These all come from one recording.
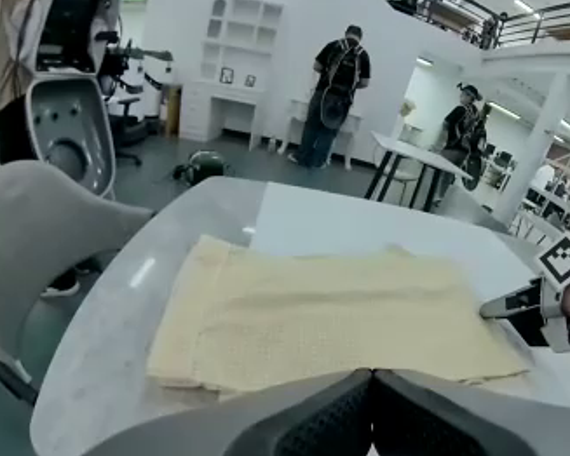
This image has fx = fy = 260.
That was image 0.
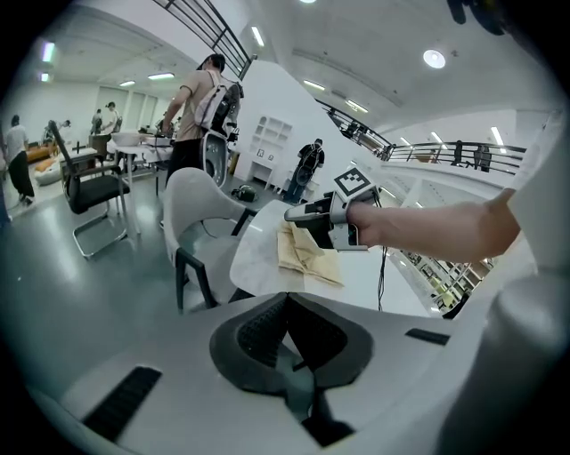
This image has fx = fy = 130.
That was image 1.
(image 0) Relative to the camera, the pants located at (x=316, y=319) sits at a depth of 0.31 metres.
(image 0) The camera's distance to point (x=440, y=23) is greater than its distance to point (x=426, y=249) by 3.48 metres.
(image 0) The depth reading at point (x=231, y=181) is 0.67 metres.
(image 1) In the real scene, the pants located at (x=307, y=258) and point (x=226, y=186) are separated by 2.81 metres, point to point.
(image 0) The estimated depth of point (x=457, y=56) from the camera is 4.12 metres.
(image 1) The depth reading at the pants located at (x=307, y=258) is 0.39 metres.
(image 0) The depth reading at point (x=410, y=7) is 4.12 metres.
